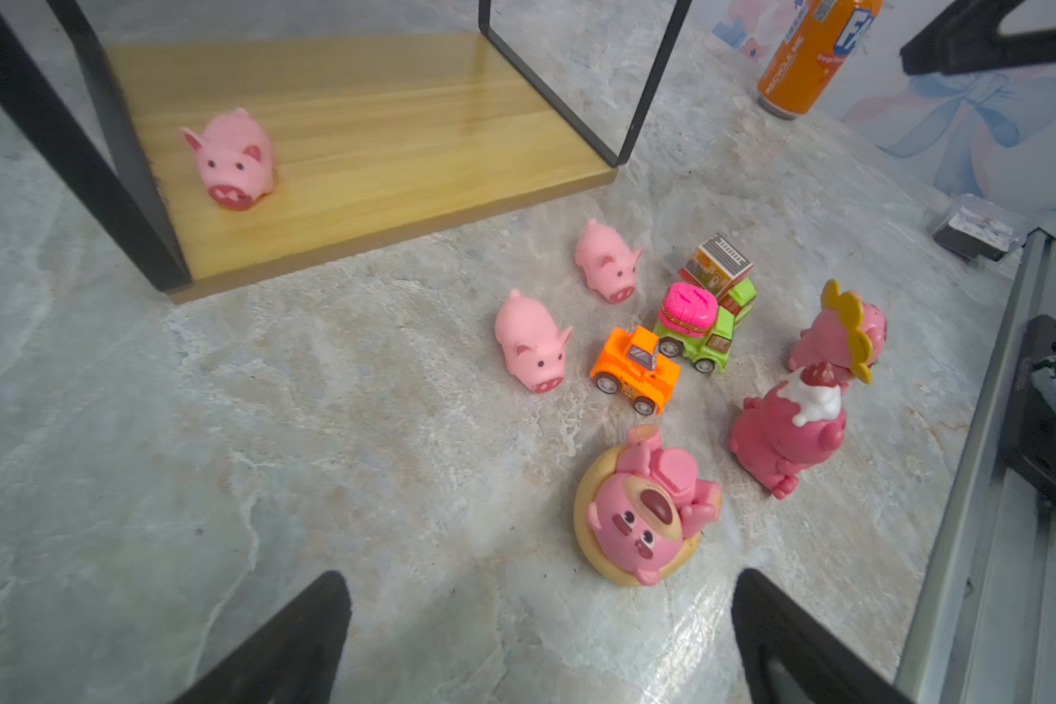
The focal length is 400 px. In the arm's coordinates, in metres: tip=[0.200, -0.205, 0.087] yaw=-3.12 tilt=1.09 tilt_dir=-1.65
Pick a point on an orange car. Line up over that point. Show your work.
Orange car: at (635, 372)
Spot straight below the gripper: (499, 619)
Offset right in the picture ~ 0.062 m
Offset up in the picture ~ 0.100 m
Picture right, in the arm's axes = (cos(yaw), sin(yaw)) = (cos(-3.12), sin(-3.12)) = (-1.000, -0.022)
Picture up, in the arm's axes = (-sin(yaw), cos(yaw)) = (0.022, -1.000)
Move = offset right * picture right + offset up * picture up = 0.062 * (-1.000, -0.022) + 0.100 * (0.022, -1.000) = (-0.060, -0.101) m
Goal = tip + move = (0.200, -0.205) + (-0.060, -0.101) = (0.140, -0.306) m
Distance to move = sqrt((-0.060)**2 + (-0.101)**2) = 0.117 m
Already lined up (within 0.02 m)? 0.117 >= 0.02, so no
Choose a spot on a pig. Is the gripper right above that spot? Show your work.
Pig: at (528, 335)
Spot straight below the gripper: (499, 619)
Offset right in the picture ~ 0.005 m
Offset up in the picture ~ 0.108 m
Picture right, in the arm's axes = (cos(yaw), sin(yaw)) = (cos(-3.12), sin(-3.12)) = (-1.000, -0.022)
Picture up, in the arm's axes = (-sin(yaw), cos(yaw)) = (0.022, -1.000)
Move = offset right * picture right + offset up * picture up = 0.005 * (-1.000, -0.022) + 0.108 * (0.022, -1.000) = (-0.003, -0.108) m
Goal = tip + move = (0.200, -0.205) + (-0.003, -0.108) = (0.197, -0.313) m
Distance to move = sqrt((-0.003)**2 + (-0.108)**2) = 0.108 m
Lined up (within 0.02 m)? 0.108 >= 0.02, so no
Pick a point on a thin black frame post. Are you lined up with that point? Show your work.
Thin black frame post: at (122, 207)
Spot straight below the gripper: (499, 619)
Offset right in the picture ~ -0.151 m
Offset up in the picture ~ 0.115 m
Picture right, in the arm's axes = (cos(yaw), sin(yaw)) = (cos(-3.12), sin(-3.12)) = (-1.000, -0.022)
Picture up, in the arm's axes = (-sin(yaw), cos(yaw)) = (0.022, -1.000)
Move = offset right * picture right + offset up * picture up = -0.151 * (-1.000, -0.022) + 0.115 * (0.022, -1.000) = (0.154, -0.112) m
Goal = tip + move = (0.200, -0.205) + (0.154, -0.112) = (0.354, -0.317) m
Distance to move = sqrt(0.154**2 + (-0.112)**2) = 0.190 m
Lined up (within 0.02 m)? 0.190 >= 0.02, so no
